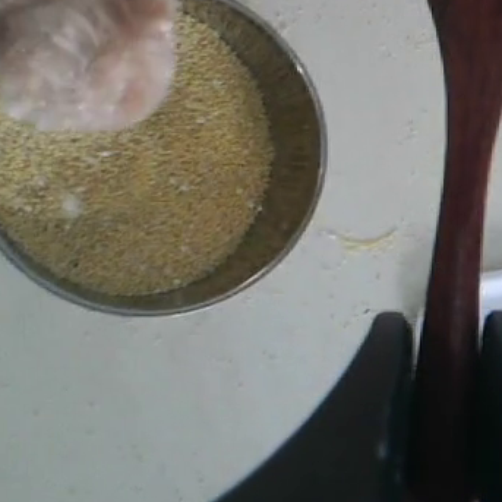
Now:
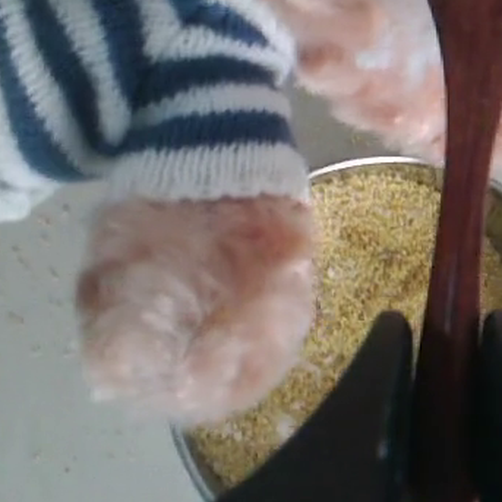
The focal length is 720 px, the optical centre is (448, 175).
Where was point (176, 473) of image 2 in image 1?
out of view
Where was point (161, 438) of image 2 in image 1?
out of view
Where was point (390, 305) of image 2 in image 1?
[160, 113]
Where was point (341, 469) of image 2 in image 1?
on the gripper
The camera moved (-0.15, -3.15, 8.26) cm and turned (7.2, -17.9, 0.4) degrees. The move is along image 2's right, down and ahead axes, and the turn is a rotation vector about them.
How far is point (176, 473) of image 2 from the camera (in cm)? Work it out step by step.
In image 1: out of view, so can't triangulate
Depth by eye ≈ 28.1 cm
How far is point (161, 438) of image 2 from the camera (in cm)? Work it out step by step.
In image 1: out of view, so can't triangulate
Depth by eye ≈ 28.0 cm
